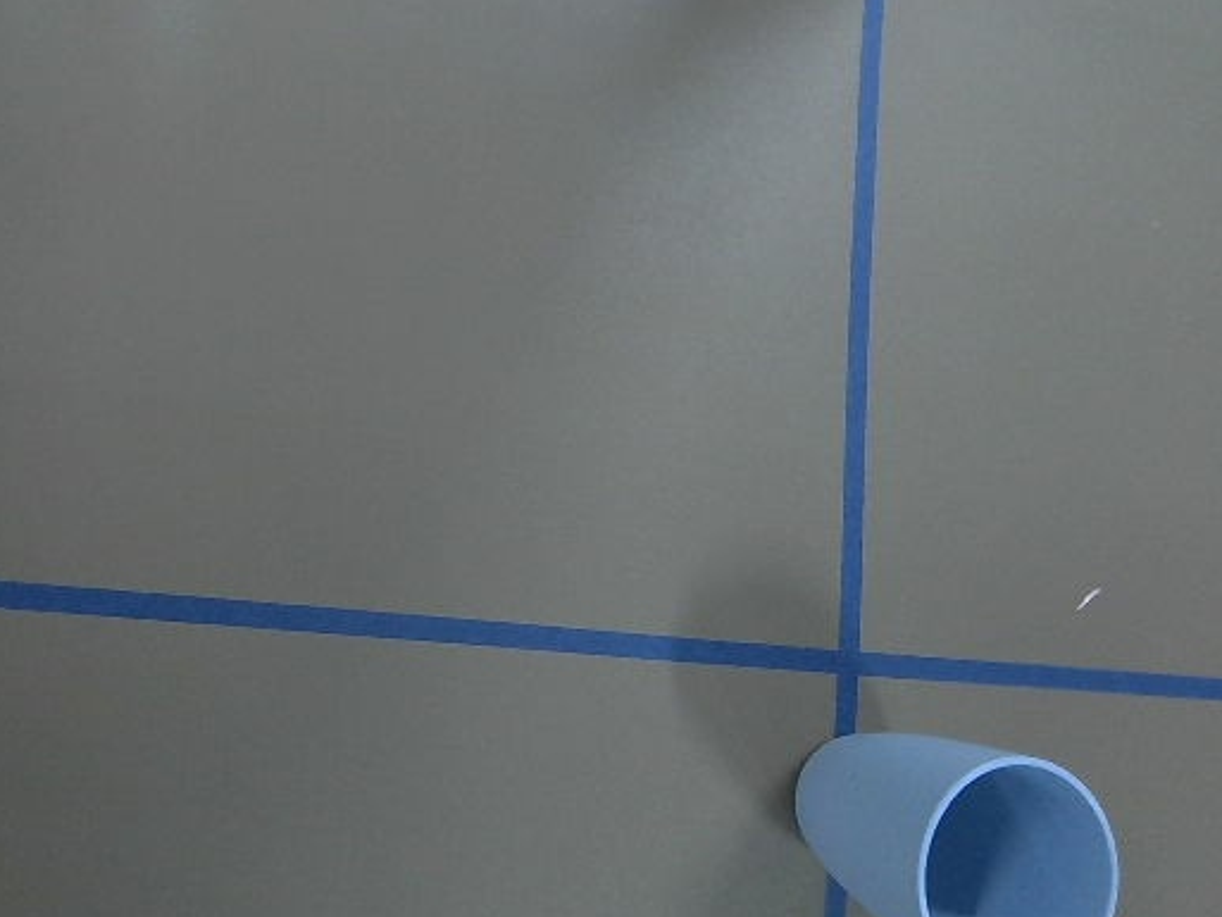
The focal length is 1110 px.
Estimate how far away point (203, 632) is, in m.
0.421
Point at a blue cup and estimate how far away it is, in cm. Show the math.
Pixel: (961, 841)
Edge pixels: (806, 838), (1113, 838)
Apparent size = 1113 - 806 = 307 px
True size ≈ 10.8 cm
Distance from the camera = focal length · true size / apparent size = 1110 · 10.8 / 307 = 39.0 cm
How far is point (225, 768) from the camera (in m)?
0.417
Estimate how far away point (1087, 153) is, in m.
0.534
